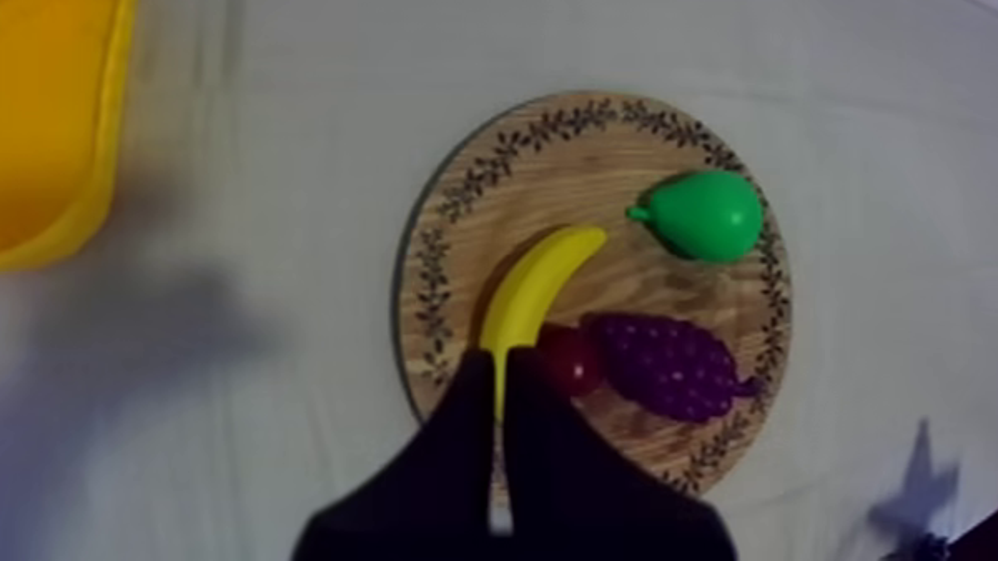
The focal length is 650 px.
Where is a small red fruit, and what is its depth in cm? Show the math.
Location: (569, 353)
Endpoints: (559, 326), (584, 394)
Apparent size = √((584 − 559)² + (394 − 326)²) = 72 px
Real size ≈ 4.9 cm
Distance from the camera = focal length × real size ÷ apparent size = 650 × 4.9 ÷ 72 = 44.2 cm
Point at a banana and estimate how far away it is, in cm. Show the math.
Location: (539, 275)
Endpoints: (494, 292), (543, 320)
Apparent size = √((543 − 494)² + (320 − 292)²) = 56 px
Real size ≈ 3.7 cm
Distance from the camera = focal length × real size ÷ apparent size = 650 × 3.7 ÷ 56 = 42.9 cm
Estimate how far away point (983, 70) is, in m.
0.686
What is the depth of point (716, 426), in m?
0.480
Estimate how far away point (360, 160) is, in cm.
43.2
